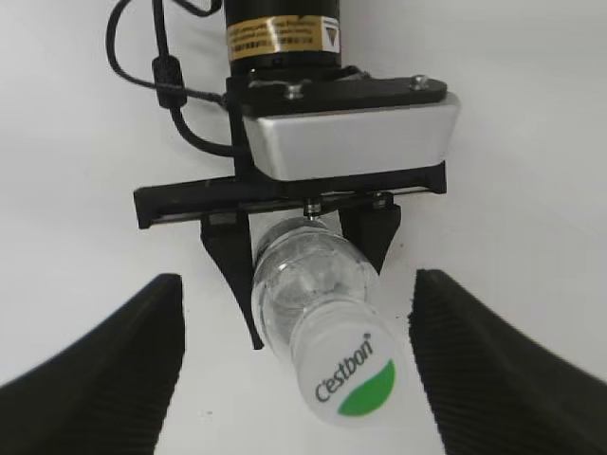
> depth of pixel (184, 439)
about 30.3 cm
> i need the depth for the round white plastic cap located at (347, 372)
about 12.8 cm
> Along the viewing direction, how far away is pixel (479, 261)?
about 32.0 cm
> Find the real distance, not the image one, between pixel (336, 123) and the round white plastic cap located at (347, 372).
about 7.5 cm
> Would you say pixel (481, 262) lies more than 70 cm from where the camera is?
no
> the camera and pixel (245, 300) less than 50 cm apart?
yes
